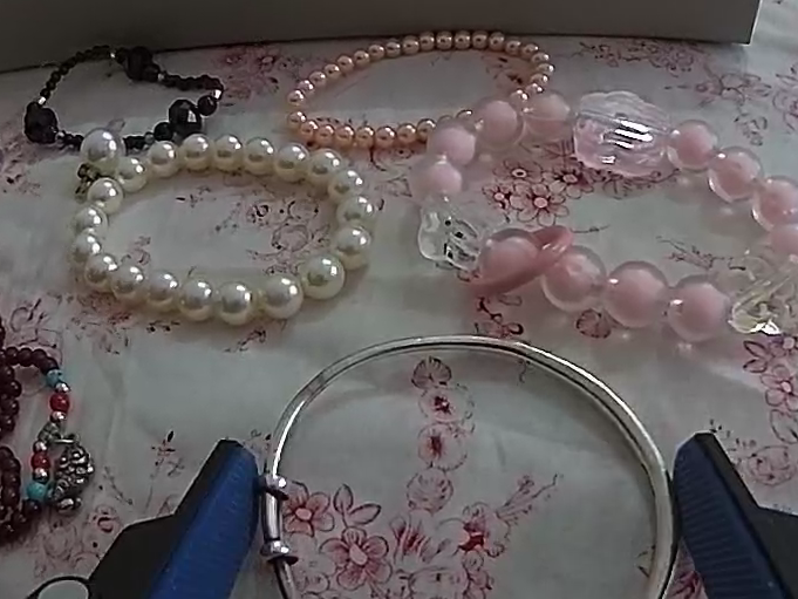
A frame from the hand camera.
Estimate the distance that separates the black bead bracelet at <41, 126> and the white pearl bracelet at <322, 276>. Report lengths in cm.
11.6
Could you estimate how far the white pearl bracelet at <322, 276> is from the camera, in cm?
14.7
